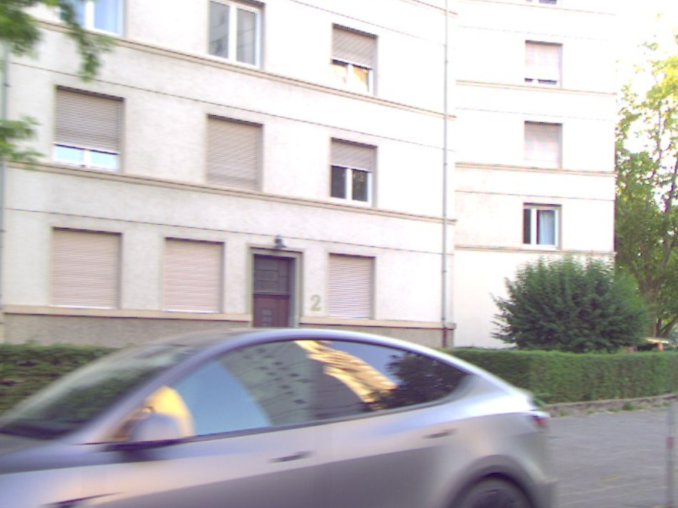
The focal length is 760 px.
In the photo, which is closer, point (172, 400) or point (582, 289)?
point (172, 400)

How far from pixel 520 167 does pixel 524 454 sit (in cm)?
2644

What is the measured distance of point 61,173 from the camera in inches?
643

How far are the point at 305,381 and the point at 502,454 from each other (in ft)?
4.52

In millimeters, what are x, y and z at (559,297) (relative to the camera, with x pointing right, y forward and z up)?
(5607, 20087, -1113)

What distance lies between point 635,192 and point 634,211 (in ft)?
4.85

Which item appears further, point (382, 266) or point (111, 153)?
point (382, 266)

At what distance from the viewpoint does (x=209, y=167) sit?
61.5ft

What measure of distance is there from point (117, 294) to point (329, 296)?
19.9 feet

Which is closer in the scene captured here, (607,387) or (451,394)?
(451,394)

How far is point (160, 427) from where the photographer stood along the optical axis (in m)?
3.22

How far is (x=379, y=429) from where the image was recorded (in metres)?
4.10

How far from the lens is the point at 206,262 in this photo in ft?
60.8

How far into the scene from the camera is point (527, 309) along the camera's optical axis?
20.7 metres

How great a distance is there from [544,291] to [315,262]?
601 cm

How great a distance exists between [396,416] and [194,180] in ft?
48.5

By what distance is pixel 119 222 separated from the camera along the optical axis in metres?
17.0

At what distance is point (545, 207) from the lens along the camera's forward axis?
102 ft

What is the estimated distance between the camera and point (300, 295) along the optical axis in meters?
19.9

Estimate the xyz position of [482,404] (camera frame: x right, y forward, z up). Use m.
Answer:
(0.87, 4.68, -0.89)

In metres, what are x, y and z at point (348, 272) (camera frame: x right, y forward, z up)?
(0.22, 21.11, -0.52)

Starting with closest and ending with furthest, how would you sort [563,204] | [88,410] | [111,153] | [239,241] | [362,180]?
1. [88,410]
2. [111,153]
3. [239,241]
4. [362,180]
5. [563,204]

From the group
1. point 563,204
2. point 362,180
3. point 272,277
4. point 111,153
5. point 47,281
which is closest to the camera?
point 47,281
